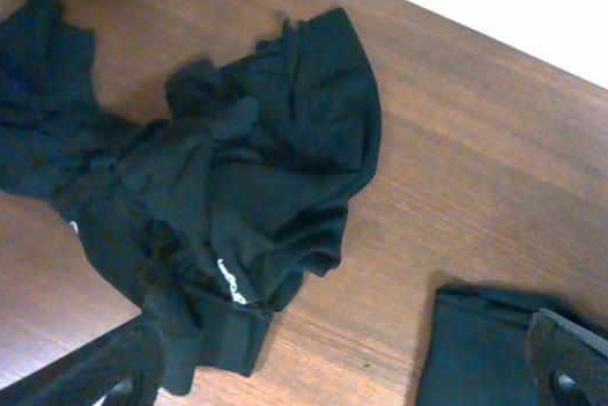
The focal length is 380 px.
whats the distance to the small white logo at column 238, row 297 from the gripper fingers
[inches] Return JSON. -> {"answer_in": 10.6}
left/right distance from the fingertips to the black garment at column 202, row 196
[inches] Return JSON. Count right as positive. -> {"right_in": -4.8}
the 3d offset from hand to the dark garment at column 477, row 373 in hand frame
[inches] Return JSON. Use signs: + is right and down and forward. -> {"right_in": 5.3, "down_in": 10.4, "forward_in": 7.9}
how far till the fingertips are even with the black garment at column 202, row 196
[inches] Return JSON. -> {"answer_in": 8.3}
